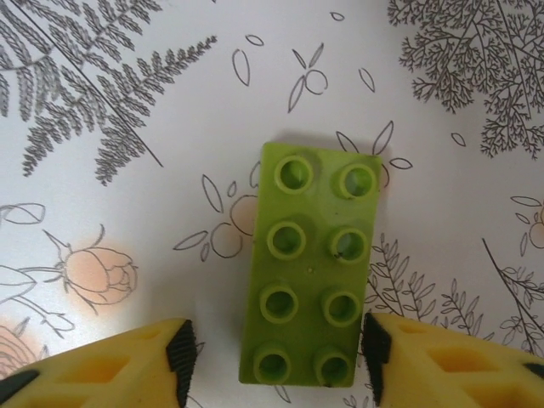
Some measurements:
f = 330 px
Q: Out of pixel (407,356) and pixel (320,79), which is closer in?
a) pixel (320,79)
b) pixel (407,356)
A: b
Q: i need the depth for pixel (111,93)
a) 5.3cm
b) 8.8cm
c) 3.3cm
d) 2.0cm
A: b
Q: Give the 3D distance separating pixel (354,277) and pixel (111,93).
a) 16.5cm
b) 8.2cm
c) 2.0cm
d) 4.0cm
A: b
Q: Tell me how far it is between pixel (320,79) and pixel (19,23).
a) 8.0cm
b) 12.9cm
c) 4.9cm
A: a
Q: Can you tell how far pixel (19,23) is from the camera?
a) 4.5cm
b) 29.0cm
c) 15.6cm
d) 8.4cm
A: d
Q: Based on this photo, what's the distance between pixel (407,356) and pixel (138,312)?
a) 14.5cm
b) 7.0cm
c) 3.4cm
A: b
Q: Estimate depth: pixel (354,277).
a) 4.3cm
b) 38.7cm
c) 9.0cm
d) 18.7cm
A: c
